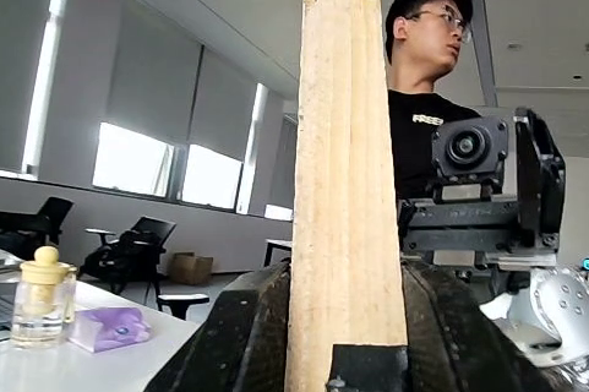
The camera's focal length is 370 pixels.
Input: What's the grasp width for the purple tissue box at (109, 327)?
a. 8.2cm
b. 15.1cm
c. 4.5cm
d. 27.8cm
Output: a.
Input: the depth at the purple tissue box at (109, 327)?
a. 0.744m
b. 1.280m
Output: a.
